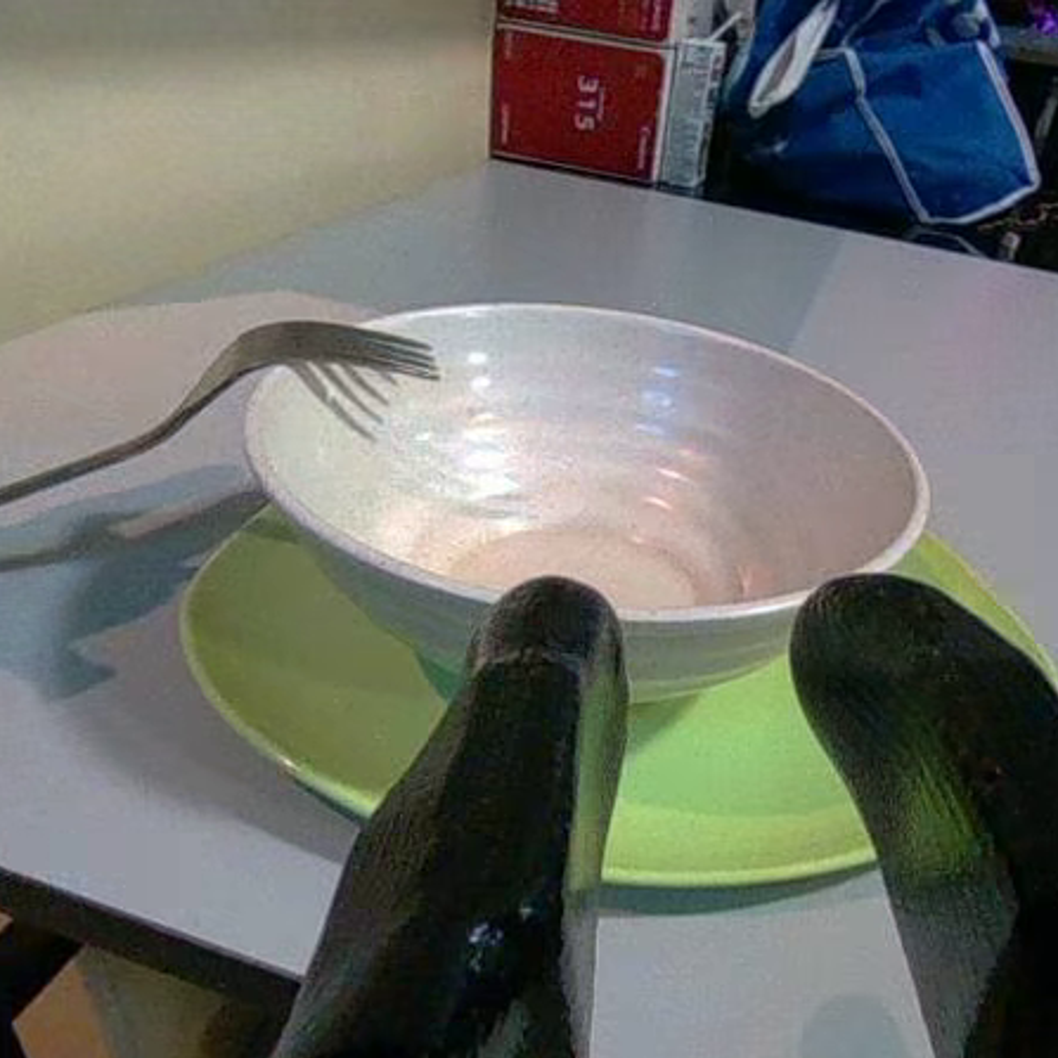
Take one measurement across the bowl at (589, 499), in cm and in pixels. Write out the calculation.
Actual size ≈ 14.1 cm
Edge pixels: (247, 447), (909, 548)
Size in the image = √((909 - 247)² + (548 - 447)²) = 670 px
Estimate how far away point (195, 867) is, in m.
0.197
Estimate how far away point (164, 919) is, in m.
0.187
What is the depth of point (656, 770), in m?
0.222
